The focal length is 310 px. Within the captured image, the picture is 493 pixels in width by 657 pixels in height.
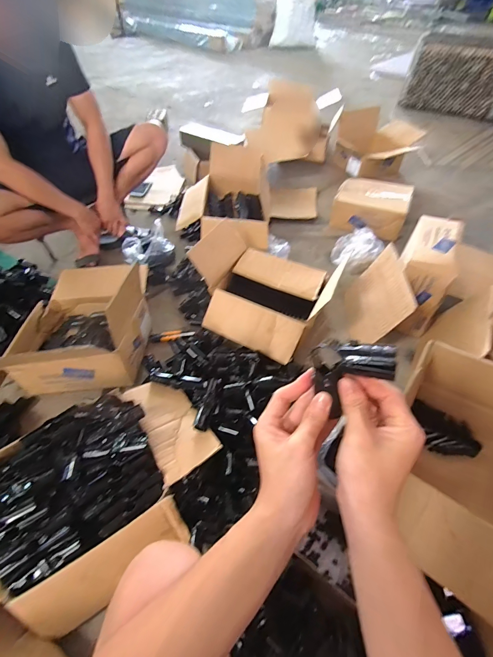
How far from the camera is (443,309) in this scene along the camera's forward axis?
3.485 ft

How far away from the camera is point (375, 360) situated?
0.978 feet

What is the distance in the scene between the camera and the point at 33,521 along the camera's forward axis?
0.572m

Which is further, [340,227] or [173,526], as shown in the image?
[340,227]

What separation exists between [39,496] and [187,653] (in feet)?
1.644

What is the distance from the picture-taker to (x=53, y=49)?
1053mm

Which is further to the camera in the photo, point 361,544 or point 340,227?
point 340,227

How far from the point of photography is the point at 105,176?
126.8cm

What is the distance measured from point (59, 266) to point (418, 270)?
4.603 ft

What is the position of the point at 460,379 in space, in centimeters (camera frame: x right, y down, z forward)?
(54.1, 12.8, 78.4)

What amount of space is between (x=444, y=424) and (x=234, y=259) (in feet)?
2.662

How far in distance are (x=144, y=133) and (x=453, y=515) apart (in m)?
1.586

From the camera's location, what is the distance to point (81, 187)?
126.4 cm

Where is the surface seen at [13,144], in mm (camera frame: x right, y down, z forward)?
(-784, -621, 1047)

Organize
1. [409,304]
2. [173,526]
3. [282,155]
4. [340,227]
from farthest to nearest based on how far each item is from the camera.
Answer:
[282,155]
[340,227]
[409,304]
[173,526]

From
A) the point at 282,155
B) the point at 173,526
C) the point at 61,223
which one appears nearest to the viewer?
the point at 173,526

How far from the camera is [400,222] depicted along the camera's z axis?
1380 mm

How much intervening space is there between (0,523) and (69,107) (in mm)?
1332

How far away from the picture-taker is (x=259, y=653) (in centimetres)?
56.0

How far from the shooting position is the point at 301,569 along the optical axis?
62.9cm

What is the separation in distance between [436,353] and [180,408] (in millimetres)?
682

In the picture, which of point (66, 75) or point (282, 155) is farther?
point (282, 155)

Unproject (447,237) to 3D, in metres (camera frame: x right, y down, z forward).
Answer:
(0.648, -0.294, 1.001)
